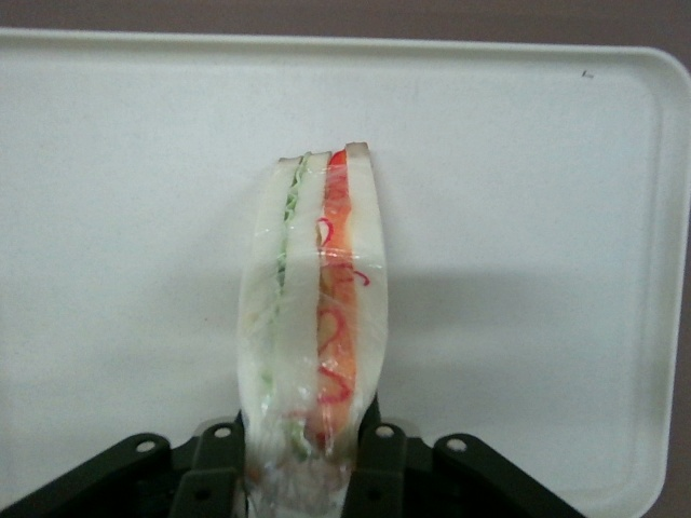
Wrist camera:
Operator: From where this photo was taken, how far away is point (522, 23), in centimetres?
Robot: 21.5 cm
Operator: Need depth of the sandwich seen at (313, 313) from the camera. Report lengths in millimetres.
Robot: 126 mm
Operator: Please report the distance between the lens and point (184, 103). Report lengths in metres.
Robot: 0.205 m
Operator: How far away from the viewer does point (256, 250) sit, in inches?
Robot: 5.7 in
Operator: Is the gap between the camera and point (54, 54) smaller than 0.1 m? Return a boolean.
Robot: False
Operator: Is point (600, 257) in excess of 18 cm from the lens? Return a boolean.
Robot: True
